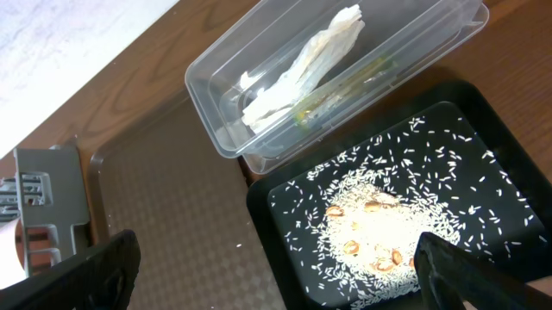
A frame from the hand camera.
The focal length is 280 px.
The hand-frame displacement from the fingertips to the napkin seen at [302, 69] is 35 mm to the right, 21 mm up and 298 mm forward.
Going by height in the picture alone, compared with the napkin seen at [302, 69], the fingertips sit lower.
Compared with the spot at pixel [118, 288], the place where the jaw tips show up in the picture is higher.
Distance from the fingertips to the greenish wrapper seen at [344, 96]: 266 mm.
